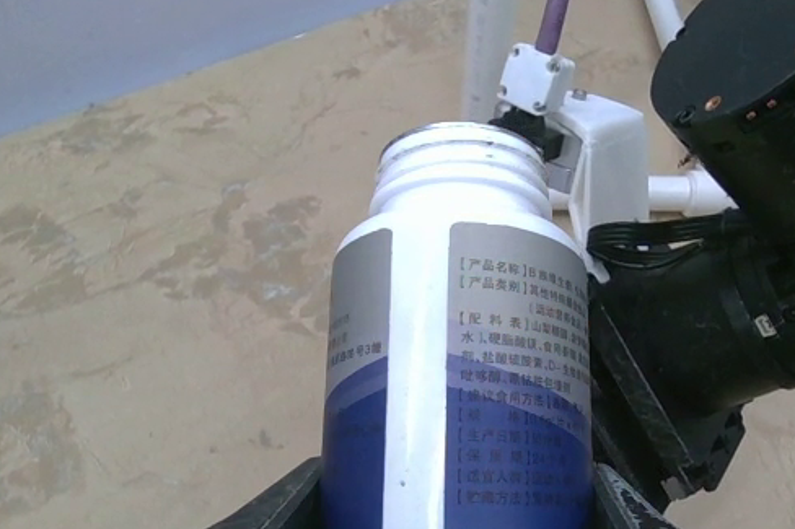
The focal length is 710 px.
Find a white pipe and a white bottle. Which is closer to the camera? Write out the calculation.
White pipe: at (489, 15), depth ~ 38.4 cm
White bottle: at (455, 487), depth ~ 10.9 cm
Compare the depths: 10.9 < 38.4
Closer: white bottle
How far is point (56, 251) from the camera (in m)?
0.462
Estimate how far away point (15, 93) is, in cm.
52.1
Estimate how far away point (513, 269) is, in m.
0.122
